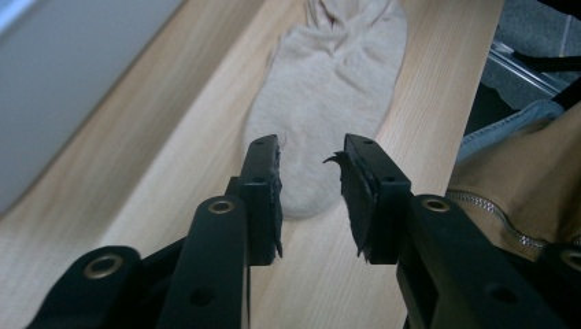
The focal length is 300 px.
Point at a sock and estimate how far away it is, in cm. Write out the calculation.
Pixel: (329, 88)
Endpoints: (266, 79), (380, 125)
Span in the image = √((380 - 266)² + (125 - 79)²) = 123 px
Physical span ≈ 8.5 cm
Depth = focal length × physical span / span in the image = 300 × 8.5 / 123 = 20.7 cm
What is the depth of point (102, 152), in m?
0.168
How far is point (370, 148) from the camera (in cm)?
10.1
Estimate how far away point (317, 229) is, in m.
0.180
